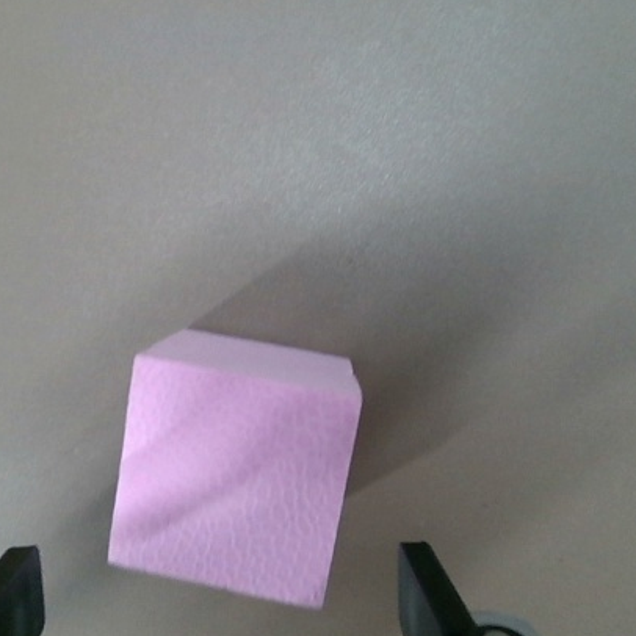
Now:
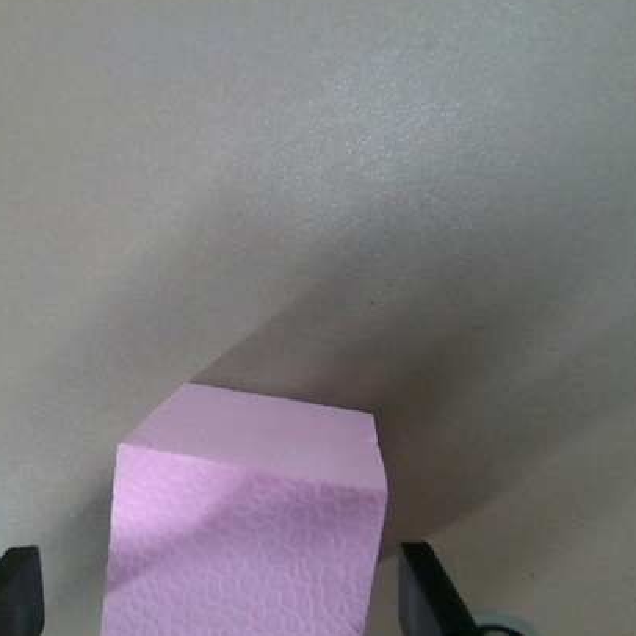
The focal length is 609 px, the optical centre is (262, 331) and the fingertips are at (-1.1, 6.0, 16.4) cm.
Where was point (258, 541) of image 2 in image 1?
[253, 440]
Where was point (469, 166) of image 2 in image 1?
[437, 144]
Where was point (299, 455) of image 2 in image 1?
[288, 373]
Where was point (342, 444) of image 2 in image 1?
[324, 371]
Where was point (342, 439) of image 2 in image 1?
[324, 369]
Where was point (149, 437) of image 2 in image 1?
[159, 354]
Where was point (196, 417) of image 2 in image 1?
[197, 347]
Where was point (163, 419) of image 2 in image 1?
[169, 346]
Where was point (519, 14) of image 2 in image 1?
[480, 16]
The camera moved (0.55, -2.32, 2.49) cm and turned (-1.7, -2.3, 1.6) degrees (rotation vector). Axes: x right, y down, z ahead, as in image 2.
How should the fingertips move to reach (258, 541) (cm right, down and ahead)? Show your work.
Match in image 1: (253, 440)
Lens distortion: small
Corrected for the turn = (253, 440) rotated by (1.7, 2.3, -1.6) degrees = (280, 421)
Disparity in y = 421 − 541 = -120 px
Pixels from centre = 421 − 331 = 90 px
Depth = (focal length × move down − pixels from centre × move ahead) / disparity = (609 × (-2.32) − 90 × 2.49) / (-120) = (-1412.88 − 224.1) / (-120) = -1636.98 / (-120) = 13.6 cm
Right of the camera = (x − centre x) × depth / focal length = (258 − 262) × 13.6 / 609 = -0.1 cm
Down from the camera = (y − centre y) × depth / focal length = (541 − 331) × 13.6 / 609 = 4.7 cm
Offset = (right, down, depth) − fingertips = (-0.1, 4.7, 13.6) − (-1.1, 6.0, 16.4) = (1.0, -1.3, -2.8) cm
Is that point where the fingertips would close? maybe
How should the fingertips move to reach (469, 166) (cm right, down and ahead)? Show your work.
Match in image 1: (437, 144)
Lens distortion: small
Corrected for the turn = (437, 144) rotated by (1.7, 2.3, -1.6) degrees = (460, 116)
Disparity in y = 116 − 166 = -50 px
Pixels from centre = 116 − 331 = -215 px
Depth = (focal length × move down − pixels from centre × move ahead) / disparity = (609 × (-2.32) − (-215) × 2.49) / (-50) = (-1412.88 − (-535.35)) / (-50) = -877.53 / (-50) = 17.6 cm
Right of the camera = (x − centre x) × depth / focal length = (469 − 262) × 17.6 / 609 = 6.0 cm
Down from the camera = (y − centre y) × depth / focal length = (166 − 331) × 17.6 / 609 = -4.8 cm
Offset = (right, down, depth) − fingertips = (6.0, -4.8, 17.6) − (-1.1, 6.0, 16.4) = (7.1, -10.8, 1.2) cm
Is that point where the fingertips would close? no
